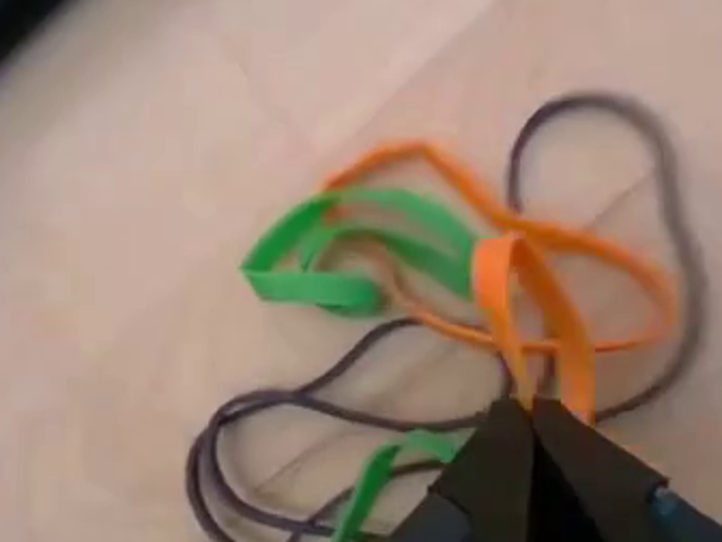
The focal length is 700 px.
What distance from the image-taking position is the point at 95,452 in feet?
0.56

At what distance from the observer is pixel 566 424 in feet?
0.30

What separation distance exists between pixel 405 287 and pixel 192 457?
0.06 meters

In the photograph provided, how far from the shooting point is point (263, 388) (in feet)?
0.52

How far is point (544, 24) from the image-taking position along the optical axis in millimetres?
145

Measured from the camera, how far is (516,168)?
5.69 inches

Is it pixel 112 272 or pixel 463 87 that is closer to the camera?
pixel 463 87

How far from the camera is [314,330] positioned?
155mm

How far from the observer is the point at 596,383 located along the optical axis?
13.8 cm

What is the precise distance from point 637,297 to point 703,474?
0.04m

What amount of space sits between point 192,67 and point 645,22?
9.9 cm

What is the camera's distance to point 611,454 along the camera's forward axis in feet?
0.26

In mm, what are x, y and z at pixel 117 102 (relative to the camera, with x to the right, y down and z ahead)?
(-55, -38, 171)

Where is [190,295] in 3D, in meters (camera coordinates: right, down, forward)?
(-0.038, 0.006, 0.164)

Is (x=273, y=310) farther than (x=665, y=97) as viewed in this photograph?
Yes

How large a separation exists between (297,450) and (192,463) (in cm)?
2.5
